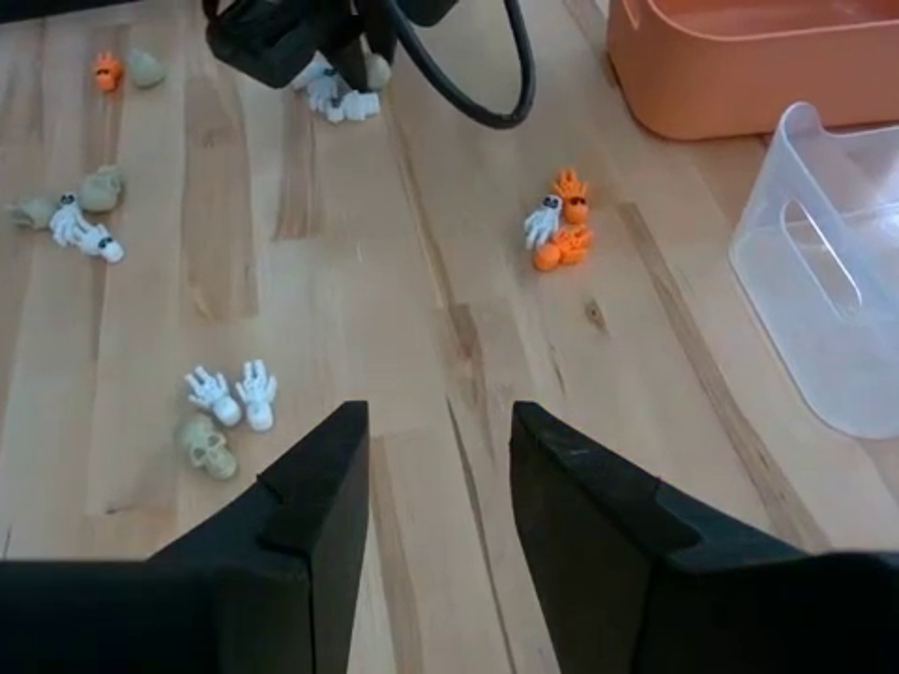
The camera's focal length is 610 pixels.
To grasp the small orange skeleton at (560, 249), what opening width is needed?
approx. 3.4cm
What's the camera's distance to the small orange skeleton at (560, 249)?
approx. 32.2cm
